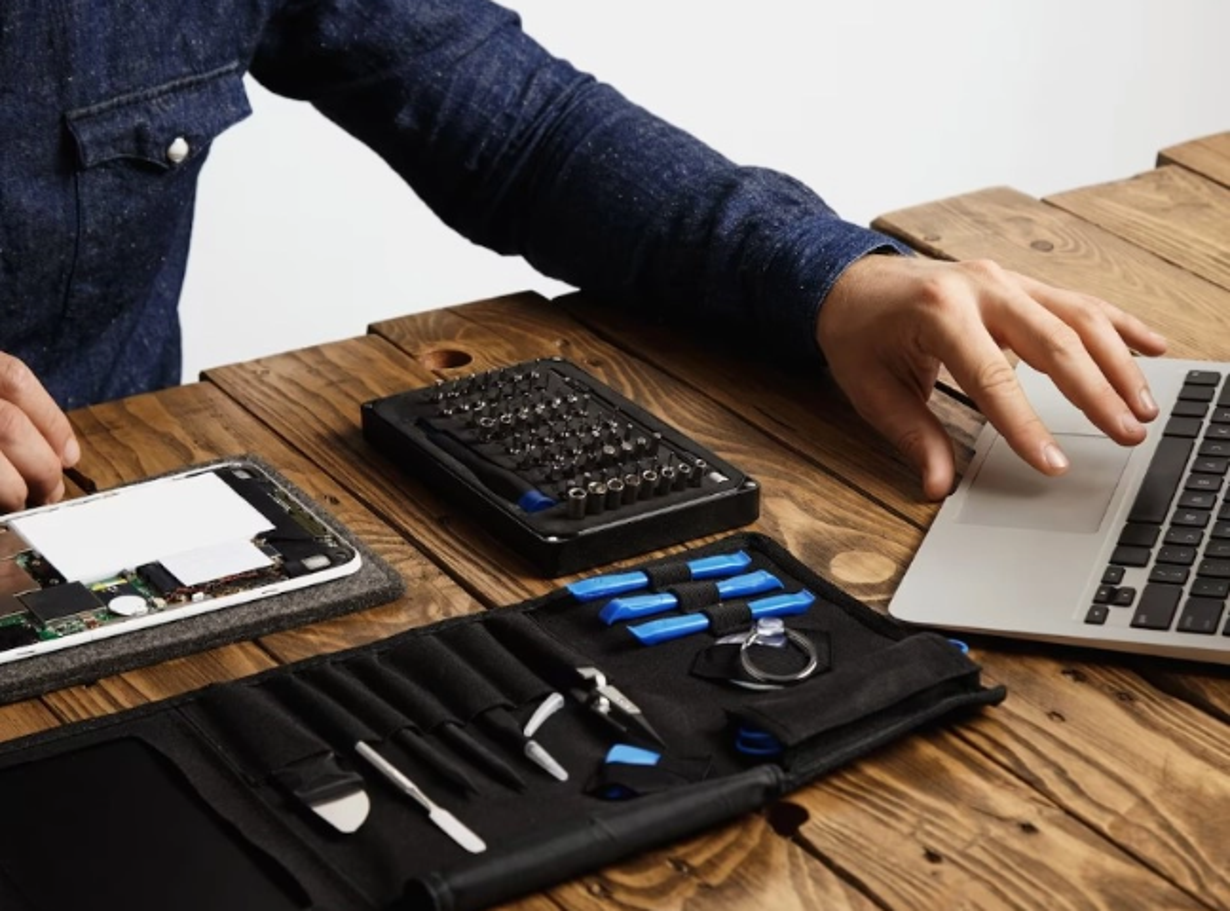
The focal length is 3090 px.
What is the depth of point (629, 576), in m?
1.365
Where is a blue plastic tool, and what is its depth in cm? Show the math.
Pixel: (703, 621)
Endpoints: (633, 634), (815, 598)
Span in the image = sqrt((815 - 633)**2 + (634 - 598)**2) = 186 px
Physical span ~ 8.0 cm
Distance = focal length * physical span / span in the image = 3090 * 8.0 / 186 = 132.9 cm
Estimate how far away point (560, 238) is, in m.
1.717
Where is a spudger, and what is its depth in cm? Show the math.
Pixel: (644, 579)
Endpoints: (570, 591), (750, 558)
Span in the image = sqrt((750 - 570)**2 + (591 - 558)**2) = 183 px
Physical span ~ 8.1 cm
Distance = focal length * physical span / span in the image = 3090 * 8.1 / 183 = 136.8 cm
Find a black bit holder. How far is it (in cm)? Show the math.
Pixel: (560, 465)
Endpoints: (363, 409), (754, 519)
Span in the image = sqrt((754 - 363)**2 + (519 - 409)**2) = 406 px
Physical span ~ 18.8 cm
Distance = focal length * physical span / span in the image = 3090 * 18.8 / 406 = 143.1 cm
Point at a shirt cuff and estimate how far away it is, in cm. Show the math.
Pixel: (813, 279)
Endpoints: (771, 336), (855, 224)
Span in the image = sqrt((855 - 771)**2 + (336 - 224)**2) = 140 px
Physical span ~ 7.2 cm
Distance = focal length * physical span / span in the image = 3090 * 7.2 / 140 = 158.9 cm
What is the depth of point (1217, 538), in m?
1.387
